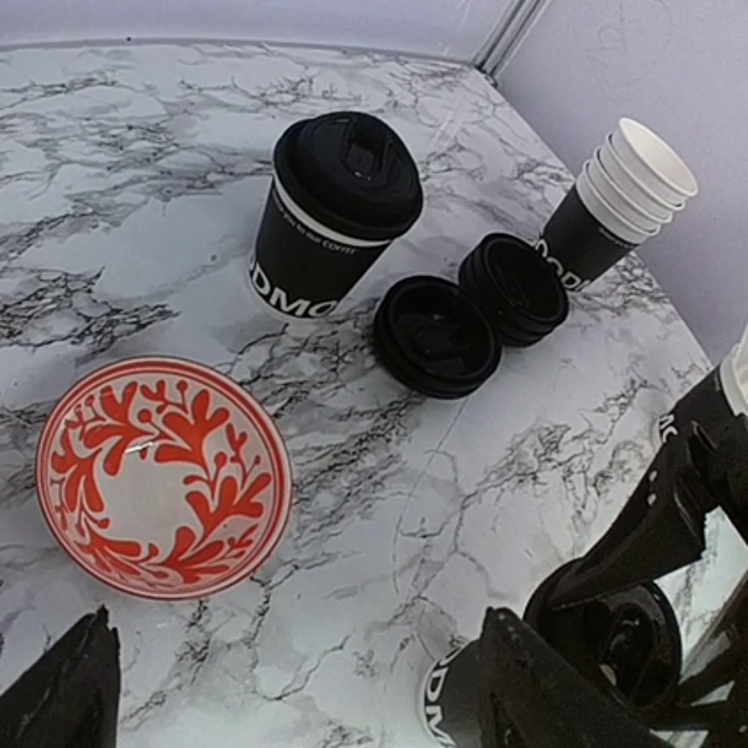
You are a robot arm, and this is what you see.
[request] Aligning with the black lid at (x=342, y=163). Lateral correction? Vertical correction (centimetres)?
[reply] right by 2.5 centimetres, up by 4.2 centimetres
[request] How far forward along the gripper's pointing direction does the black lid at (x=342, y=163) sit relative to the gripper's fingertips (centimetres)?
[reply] about 25.7 centimetres
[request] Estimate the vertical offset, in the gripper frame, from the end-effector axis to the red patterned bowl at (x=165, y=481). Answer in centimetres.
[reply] down by 10.3 centimetres
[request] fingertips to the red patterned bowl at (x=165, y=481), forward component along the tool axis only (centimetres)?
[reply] about 17.4 centimetres
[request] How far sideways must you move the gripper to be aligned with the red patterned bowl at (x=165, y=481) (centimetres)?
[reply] left by 6.6 centimetres
